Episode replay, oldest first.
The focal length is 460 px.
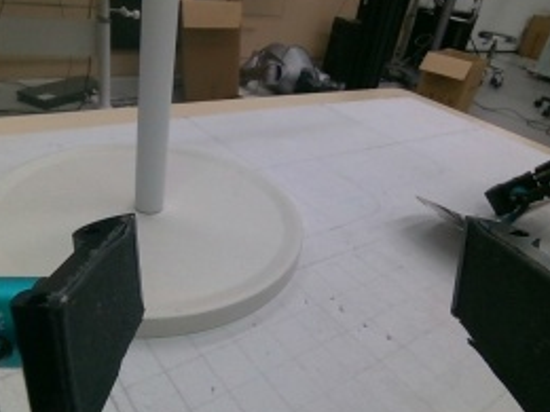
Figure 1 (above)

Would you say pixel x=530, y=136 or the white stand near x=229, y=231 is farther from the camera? pixel x=530, y=136
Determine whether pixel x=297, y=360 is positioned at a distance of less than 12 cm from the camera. No
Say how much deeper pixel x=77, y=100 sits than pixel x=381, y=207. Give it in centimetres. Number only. 177
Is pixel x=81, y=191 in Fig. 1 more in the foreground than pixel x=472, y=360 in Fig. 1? No
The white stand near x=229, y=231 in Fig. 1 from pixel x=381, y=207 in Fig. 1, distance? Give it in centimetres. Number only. 15
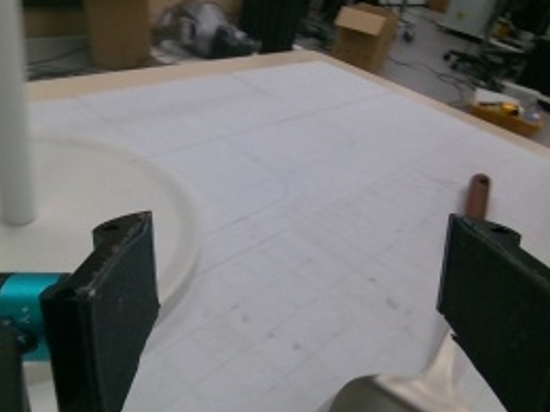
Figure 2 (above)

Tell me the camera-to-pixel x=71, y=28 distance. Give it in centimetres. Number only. 257
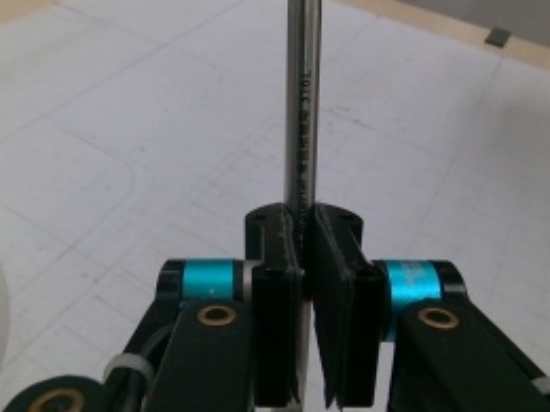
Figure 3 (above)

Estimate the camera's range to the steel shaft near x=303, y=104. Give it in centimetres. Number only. 10
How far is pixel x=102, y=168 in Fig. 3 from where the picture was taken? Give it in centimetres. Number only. 28
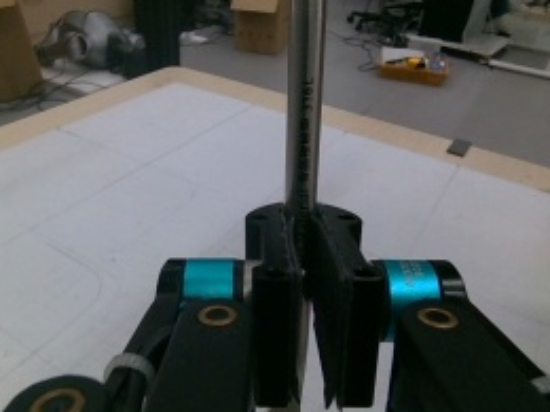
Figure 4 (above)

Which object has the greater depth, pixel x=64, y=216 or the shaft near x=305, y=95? pixel x=64, y=216
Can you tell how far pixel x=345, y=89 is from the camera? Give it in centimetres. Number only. 249
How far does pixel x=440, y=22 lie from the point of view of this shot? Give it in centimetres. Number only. 320
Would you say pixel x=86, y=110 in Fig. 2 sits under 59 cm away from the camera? Yes
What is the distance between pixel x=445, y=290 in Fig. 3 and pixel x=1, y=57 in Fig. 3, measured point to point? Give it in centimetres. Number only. 39
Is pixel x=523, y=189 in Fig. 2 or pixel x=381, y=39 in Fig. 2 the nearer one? pixel x=523, y=189 in Fig. 2
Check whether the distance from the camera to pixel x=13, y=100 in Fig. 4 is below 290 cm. Yes
